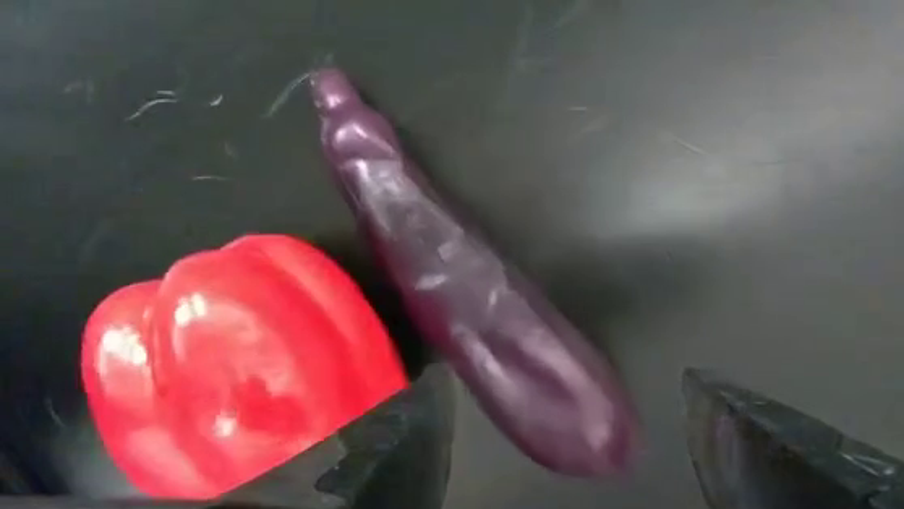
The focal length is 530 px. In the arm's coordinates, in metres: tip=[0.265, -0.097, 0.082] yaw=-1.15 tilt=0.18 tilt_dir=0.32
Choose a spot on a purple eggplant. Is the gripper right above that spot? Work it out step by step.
Purple eggplant: pixel (472, 300)
Spot straight below the gripper: (556, 338)
Offset right in the image ≈ -0.025 m
Offset up in the image ≈ 0.009 m
Image right, in the arm's axes = (cos(yaw), sin(yaw)) = (cos(-1.15), sin(-1.15)) = (0.408, -0.913)
Image up, in the arm's axes = (-sin(yaw), cos(yaw)) = (0.913, 0.408)
Move = offset right · image right + offset up · image up = -0.025 · (0.408, -0.913) + 0.009 · (0.913, 0.408) = (-0.002, 0.026) m
Target = tip + move = (0.265, -0.097) + (-0.002, 0.026) = (0.263, -0.071) m
Length of the move = √((-0.002)² + 0.026²) = 0.026 m
Lined up (within 0.02 m)? 0.026 ≥ 0.02, so no
